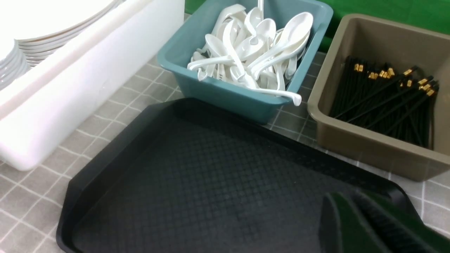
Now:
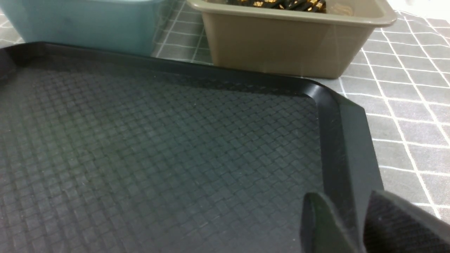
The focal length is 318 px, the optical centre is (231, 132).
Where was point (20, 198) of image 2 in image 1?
[177, 235]
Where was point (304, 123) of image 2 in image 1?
hidden
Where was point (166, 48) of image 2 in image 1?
[281, 115]
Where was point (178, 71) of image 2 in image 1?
[287, 145]
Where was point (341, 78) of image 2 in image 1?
[425, 183]
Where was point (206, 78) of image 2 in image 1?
[307, 156]
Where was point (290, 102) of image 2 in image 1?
hidden
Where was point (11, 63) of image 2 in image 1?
[173, 114]
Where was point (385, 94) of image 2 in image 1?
out of view
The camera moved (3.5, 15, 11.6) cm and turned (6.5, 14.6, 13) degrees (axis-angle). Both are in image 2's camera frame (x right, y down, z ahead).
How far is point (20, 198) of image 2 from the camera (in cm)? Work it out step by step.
Same point in image 1: (177, 235)
Lens distortion: small
Corrected for the turn = (177, 235) rotated by (-6.5, -14.6, -13) degrees = (117, 306)
Disparity in y = 306 − 198 = 108 px
Pixels from centre = 306 − 132 = 174 px
Depth = (focal length × move down − pixels from centre × move ahead) / disparity = (318 × 15 − 174 × 11.6) / 108 = (4770 − 2018.4) / 108 = 2751.6 / 108 = 25.5 cm
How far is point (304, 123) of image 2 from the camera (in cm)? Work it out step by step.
Same point in image 1: hidden, so can't triangulate
Depth ≈ 34.5 cm
